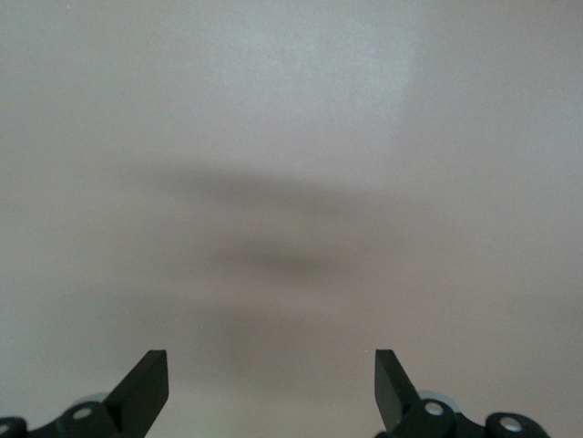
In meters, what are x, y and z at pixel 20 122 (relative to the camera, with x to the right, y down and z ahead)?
(-0.326, -0.119, 0.416)

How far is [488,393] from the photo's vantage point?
523 mm

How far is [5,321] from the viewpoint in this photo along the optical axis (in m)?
0.49

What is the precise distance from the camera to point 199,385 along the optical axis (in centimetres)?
51.8

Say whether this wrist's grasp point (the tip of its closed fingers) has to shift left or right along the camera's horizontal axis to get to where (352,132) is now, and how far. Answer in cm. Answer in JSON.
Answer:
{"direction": "right", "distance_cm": 8.0}

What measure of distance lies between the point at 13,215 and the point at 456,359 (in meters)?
0.63

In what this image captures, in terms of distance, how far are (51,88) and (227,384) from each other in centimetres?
44.8

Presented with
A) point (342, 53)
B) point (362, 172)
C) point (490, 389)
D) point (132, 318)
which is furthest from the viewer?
point (490, 389)

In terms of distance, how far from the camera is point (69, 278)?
18.53 inches

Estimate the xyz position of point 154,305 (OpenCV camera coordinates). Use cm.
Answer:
(-19.1, 11.2, 48.1)

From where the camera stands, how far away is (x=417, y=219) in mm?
450

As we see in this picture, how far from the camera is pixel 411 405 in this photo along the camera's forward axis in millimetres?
111

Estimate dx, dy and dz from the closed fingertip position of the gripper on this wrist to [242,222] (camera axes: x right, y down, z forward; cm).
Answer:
(-5.5, -6.3, 28.6)

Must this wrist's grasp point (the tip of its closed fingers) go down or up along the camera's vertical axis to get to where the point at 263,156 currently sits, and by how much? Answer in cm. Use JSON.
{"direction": "up", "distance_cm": 14.3}

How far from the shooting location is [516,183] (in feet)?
1.44

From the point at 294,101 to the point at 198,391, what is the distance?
0.43 m

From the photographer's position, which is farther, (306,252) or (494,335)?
(494,335)

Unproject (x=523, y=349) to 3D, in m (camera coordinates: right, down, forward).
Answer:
(0.329, 0.182, 0.502)

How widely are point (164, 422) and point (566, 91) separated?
2.297 ft

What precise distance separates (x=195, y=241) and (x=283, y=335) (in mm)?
179

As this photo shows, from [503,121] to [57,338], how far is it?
65.3 centimetres

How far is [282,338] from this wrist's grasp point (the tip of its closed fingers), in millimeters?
346

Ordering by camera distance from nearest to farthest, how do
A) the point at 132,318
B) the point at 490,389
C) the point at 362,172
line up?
the point at 362,172 → the point at 132,318 → the point at 490,389

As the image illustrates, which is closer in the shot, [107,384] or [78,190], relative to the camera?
[78,190]

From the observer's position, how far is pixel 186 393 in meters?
0.52

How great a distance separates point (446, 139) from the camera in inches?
16.65

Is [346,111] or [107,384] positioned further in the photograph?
[107,384]
